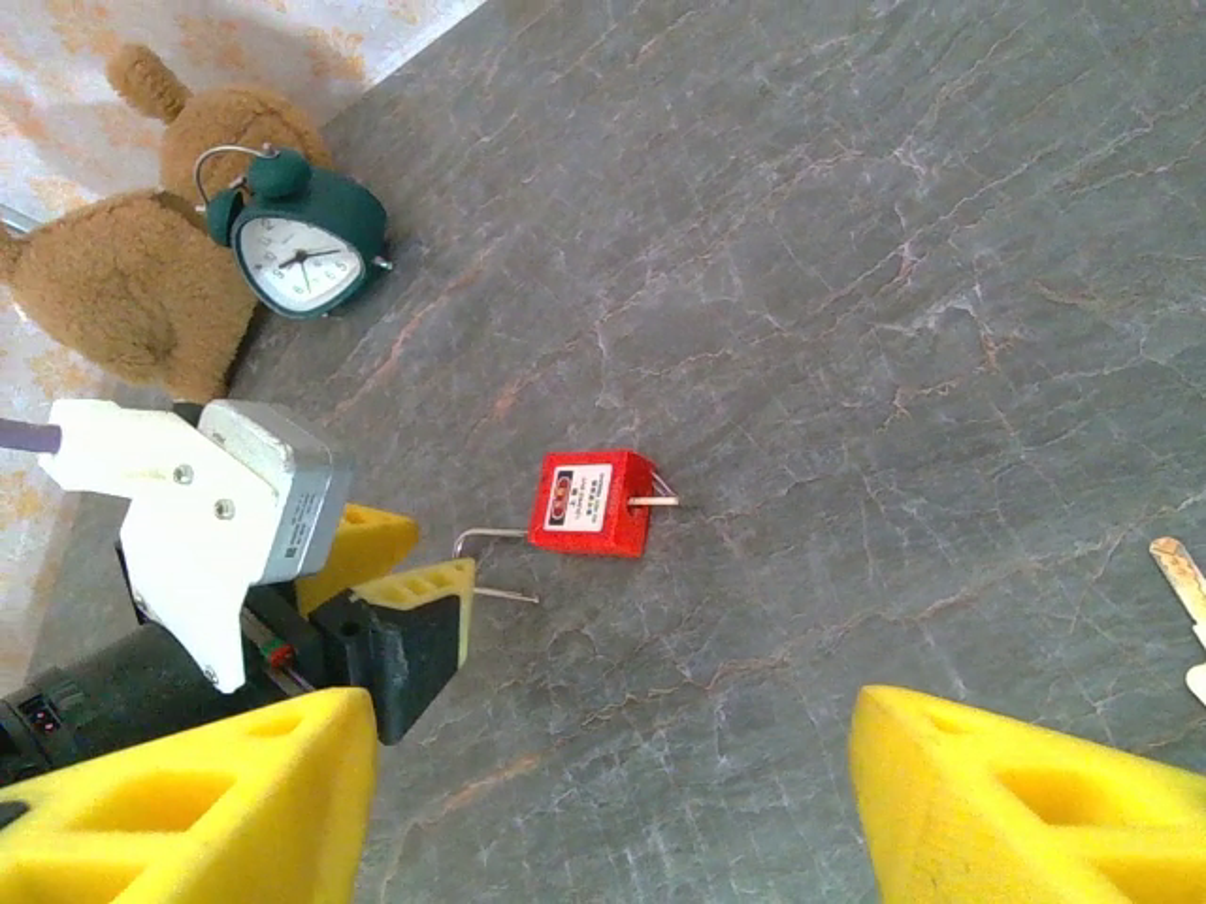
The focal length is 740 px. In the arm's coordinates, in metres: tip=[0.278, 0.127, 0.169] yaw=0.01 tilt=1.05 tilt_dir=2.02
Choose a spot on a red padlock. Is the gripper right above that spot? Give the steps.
Red padlock: at (588, 505)
Spot straight below the gripper: (944, 763)
Error right in the image ~ -0.107 m
Error up in the image ~ 0.094 m
Image right, in the arm's axes = (cos(yaw), sin(yaw)) = (cos(0.01), sin(0.01)) = (1.000, 0.010)
Image up, in the arm's axes = (-sin(yaw), cos(yaw)) = (-0.010, 1.000)
Move = error right * image right + error up * image up = -0.107 * (1.000, 0.010) + 0.094 * (-0.010, 1.000) = (-0.108, 0.093) m
Goal = tip + move = (0.278, 0.127) + (-0.108, 0.093) = (0.170, 0.220) m
Distance to move = sqrt((-0.108)**2 + 0.093**2) = 0.143 m
Lined up (within 0.02 m)? 0.143 >= 0.02, so no
